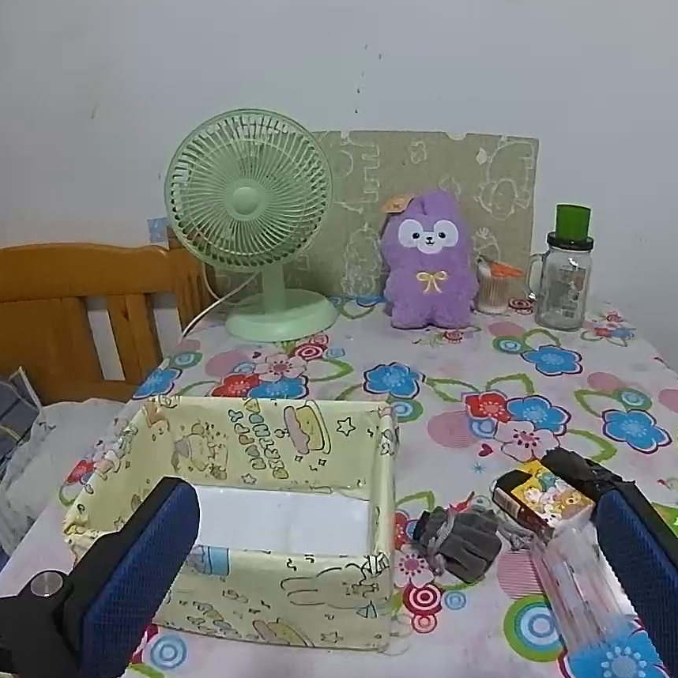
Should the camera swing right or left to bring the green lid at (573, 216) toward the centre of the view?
right
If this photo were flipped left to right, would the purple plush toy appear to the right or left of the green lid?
right
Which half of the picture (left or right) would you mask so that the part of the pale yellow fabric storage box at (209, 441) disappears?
left
